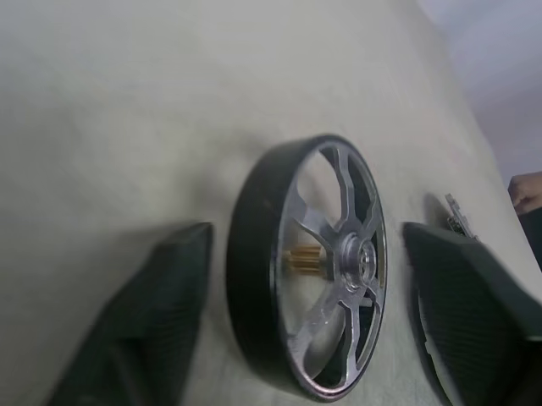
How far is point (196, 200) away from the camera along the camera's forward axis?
0.103m

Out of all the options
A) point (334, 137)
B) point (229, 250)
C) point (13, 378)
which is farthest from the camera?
point (334, 137)

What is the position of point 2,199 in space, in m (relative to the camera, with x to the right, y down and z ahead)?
(-0.057, -0.001, 0.069)

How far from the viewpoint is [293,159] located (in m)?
0.096

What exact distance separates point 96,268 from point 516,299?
8.8 cm

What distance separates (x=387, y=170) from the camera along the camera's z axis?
0.225m

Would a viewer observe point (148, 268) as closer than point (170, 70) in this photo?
Yes

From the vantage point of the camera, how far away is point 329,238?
113mm

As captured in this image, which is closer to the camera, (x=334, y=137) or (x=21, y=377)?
(x=21, y=377)

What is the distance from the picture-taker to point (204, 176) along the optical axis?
109mm

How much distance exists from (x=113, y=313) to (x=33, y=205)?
3.2cm

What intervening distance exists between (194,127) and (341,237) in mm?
64

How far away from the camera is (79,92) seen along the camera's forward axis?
0.089 m

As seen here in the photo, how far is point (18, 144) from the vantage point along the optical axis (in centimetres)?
7.5

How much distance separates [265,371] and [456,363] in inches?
1.80

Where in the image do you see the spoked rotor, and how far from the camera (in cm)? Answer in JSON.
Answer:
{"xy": [308, 267], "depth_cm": 12.1}

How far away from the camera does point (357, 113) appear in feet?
0.726

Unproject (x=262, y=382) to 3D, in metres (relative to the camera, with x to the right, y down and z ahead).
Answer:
(-0.003, 0.053, 0.097)
